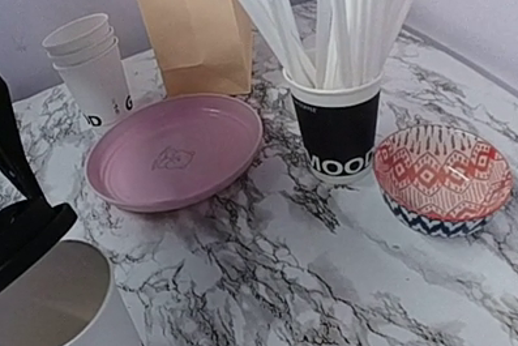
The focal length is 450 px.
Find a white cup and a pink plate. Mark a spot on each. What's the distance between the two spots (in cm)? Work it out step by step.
White cup: at (97, 84), depth ≈ 52.6 cm
Pink plate: at (184, 146), depth ≈ 50.4 cm
Gap in the image plane ≈ 14.0 cm
Depth gap = 52.6 - 50.4 = 2.2 cm
Distance = √(gap in the image plane² + depth gap²) = √(14.0² + 2.2²) = 14.2 cm
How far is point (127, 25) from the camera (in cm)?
77.2
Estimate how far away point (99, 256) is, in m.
0.261
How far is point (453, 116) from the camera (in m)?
0.450
